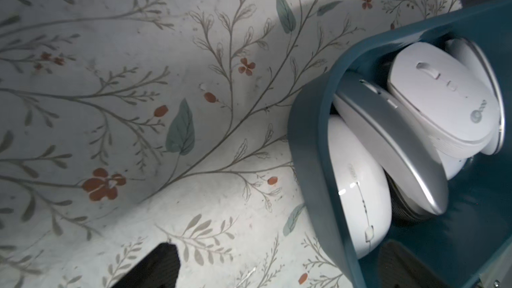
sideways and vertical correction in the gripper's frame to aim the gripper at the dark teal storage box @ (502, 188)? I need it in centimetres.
Right: 20.7cm / down: 5.2cm
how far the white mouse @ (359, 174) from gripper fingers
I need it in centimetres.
7.3cm
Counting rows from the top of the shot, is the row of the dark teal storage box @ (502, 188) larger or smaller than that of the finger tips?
Smaller
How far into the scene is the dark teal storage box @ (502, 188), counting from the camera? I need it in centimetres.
20.5cm
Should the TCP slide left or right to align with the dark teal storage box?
Right
